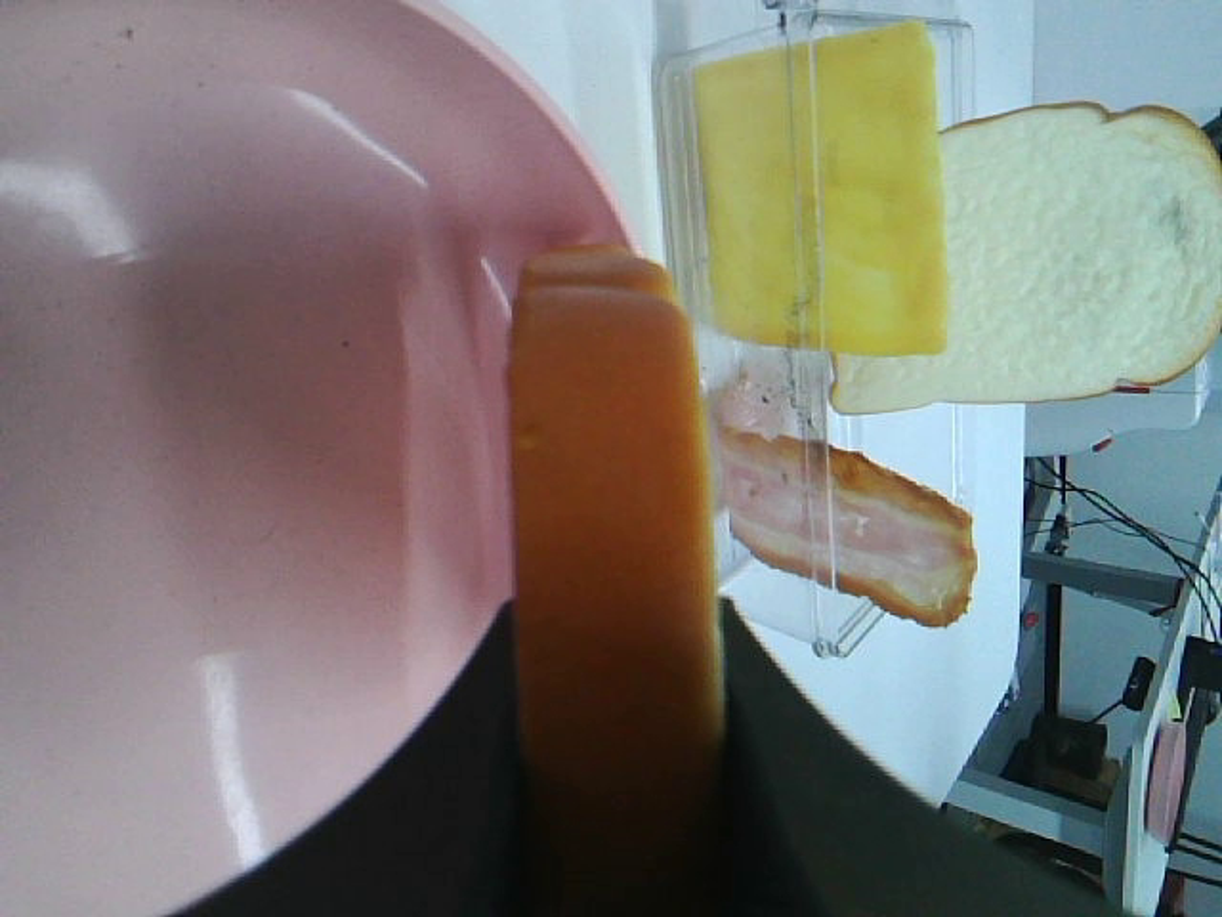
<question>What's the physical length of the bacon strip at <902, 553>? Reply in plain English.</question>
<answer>About 3.3 in.</answer>
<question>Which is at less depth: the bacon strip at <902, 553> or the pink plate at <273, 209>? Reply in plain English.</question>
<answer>Going with the pink plate.</answer>
